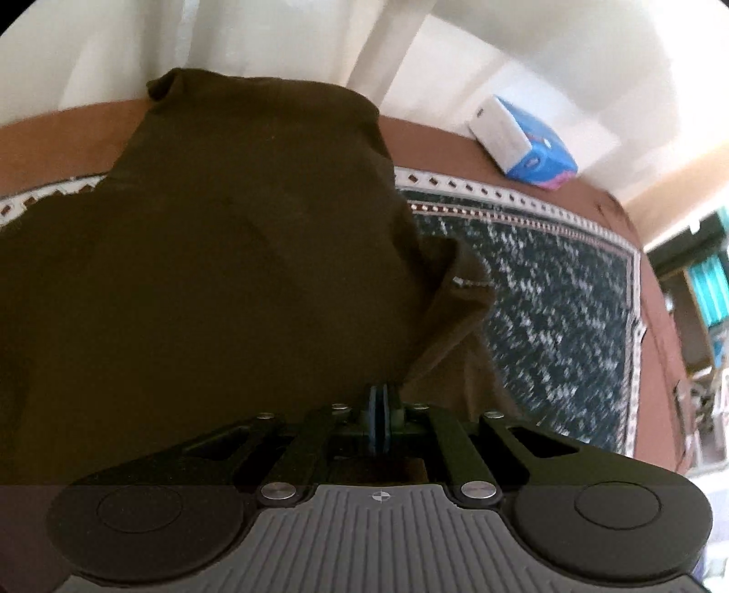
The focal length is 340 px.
Operator: Measure the straight-line distance from the surface at (174,67) to the dark brown garment at (218,255). Use metres. Roughly is fine.
Robot: About 0.18m
Operator: Roughly how much farther back than the blue tissue pack at (523,143) is the surface at (567,144) (metres)? Roughly is fine.
Robot: About 0.13m
Operator: Could you estimate how far the surface at (175,296) is from the camera (metres)? Roughly is fine.
Robot: About 0.14m
Operator: In this picture, how far from the camera is the dark brown garment at (218,255) (metres)? Roughly is fine.
Robot: About 0.16m
Operator: Tell me the distance from the viewpoint to the surface at (399,333). Use metres. Roughly is fine.
Robot: About 0.18m
